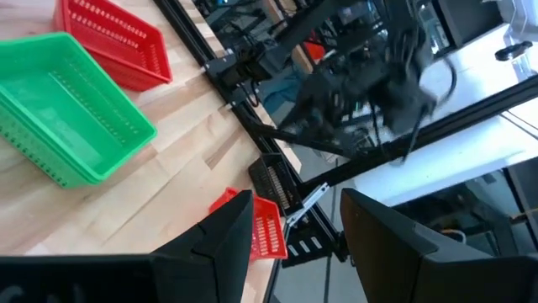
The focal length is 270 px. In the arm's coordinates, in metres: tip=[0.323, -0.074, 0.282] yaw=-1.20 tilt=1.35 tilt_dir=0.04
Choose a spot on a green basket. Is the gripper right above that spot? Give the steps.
Green basket: at (73, 123)
Going straight down, the gripper lands: below the picture
Error right in the picture ≈ -0.054 m
Error up in the picture ≈ 0.209 m
Picture right, in the arm's axes = (cos(yaw), sin(yaw)) = (cos(-1.20), sin(-1.20)) = (0.362, -0.932)
Picture up, in the arm's axes = (-sin(yaw), cos(yaw)) = (0.932, 0.362)
Move = error right * picture right + error up * picture up = -0.054 * (0.362, -0.932) + 0.209 * (0.932, 0.362) = (0.175, 0.126) m
New position = tip + move = (0.323, -0.074) + (0.175, 0.126) = (0.498, 0.052) m
Length of the move = sqrt(0.175^2 + 0.126^2) = 0.216 m
Lined up (within 0.02 m)? 0.216 >= 0.02, so no
